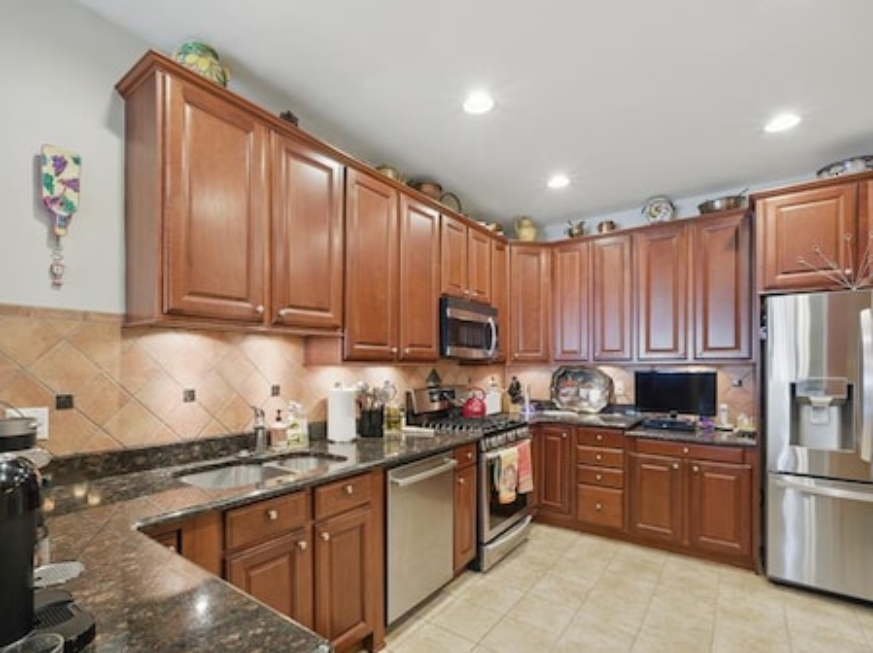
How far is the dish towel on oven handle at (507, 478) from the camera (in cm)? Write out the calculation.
Endpoints: (507, 448), (507, 503)
True size: about 37.2 cm
Apparent size = 503 - 448 = 55 px
Focal length: about 450 px
Depth = focal length * true size / apparent size = 450 * 37.2 / 55 = 304.4 cm
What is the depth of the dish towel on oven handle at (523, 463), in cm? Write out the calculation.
Endpoints: (523, 440), (525, 493)
True size: about 38.4 cm
Apparent size = sqrt((525 - 523)^2 + (493 - 440)^2) = 53 px
Depth = focal length * true size / apparent size = 450 * 38.4 / 53 = 326.0 cm
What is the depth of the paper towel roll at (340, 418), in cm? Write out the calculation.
Endpoints: (341, 386), (341, 443)
True size: about 32.6 cm
Apparent size = 443 - 386 = 57 px
Depth = focal length * true size / apparent size = 450 * 32.6 / 57 = 257.4 cm
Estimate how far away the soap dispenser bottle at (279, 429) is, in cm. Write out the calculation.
Endpoints: (279, 408), (279, 451)
True size: about 22.9 cm
Apparent size = 451 - 408 = 43 px
Depth = focal length * true size / apparent size = 450 * 22.9 / 43 = 239.7 cm
